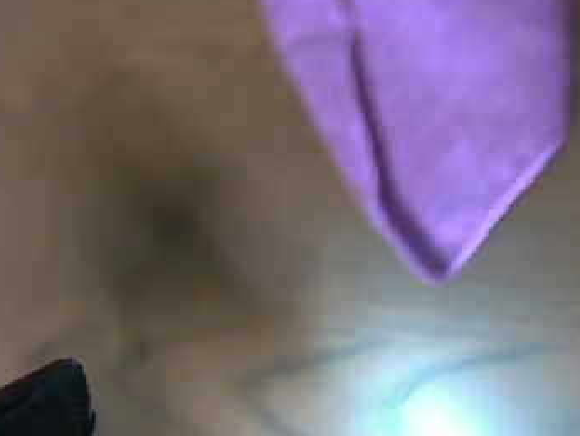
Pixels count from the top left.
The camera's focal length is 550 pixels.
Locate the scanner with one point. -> The camera can't see the scanner from here.
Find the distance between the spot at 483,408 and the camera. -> 277 millimeters.
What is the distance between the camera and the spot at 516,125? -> Somewhere near 257 millimeters.
